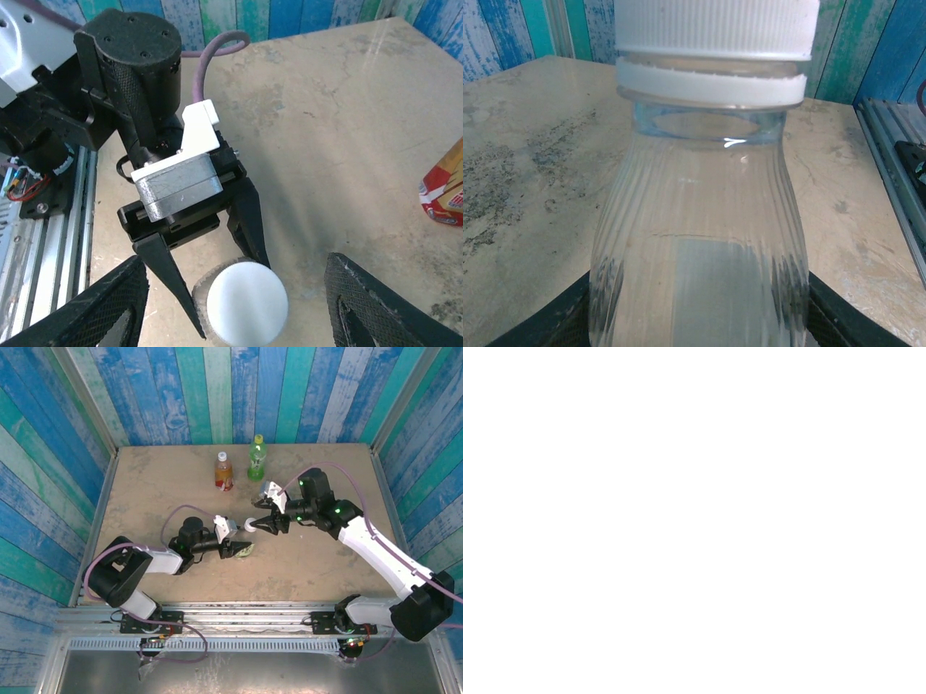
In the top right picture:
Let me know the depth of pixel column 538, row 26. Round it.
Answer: approximately 66cm
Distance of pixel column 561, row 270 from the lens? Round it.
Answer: approximately 23cm
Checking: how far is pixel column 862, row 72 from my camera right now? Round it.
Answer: approximately 58cm
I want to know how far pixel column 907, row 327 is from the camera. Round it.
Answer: approximately 21cm
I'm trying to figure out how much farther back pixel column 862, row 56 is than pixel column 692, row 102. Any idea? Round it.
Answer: approximately 49cm
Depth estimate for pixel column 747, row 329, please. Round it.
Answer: approximately 6cm
